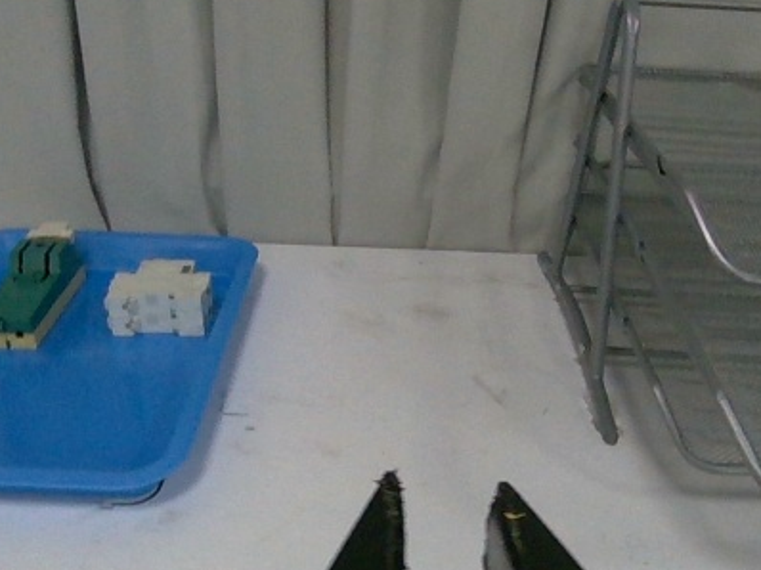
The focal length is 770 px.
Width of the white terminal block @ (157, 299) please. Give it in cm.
8.1
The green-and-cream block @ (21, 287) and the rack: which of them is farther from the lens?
green-and-cream block
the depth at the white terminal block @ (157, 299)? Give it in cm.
59.5
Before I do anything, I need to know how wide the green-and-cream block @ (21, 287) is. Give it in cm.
5.1
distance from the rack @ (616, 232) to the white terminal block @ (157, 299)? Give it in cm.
34.5
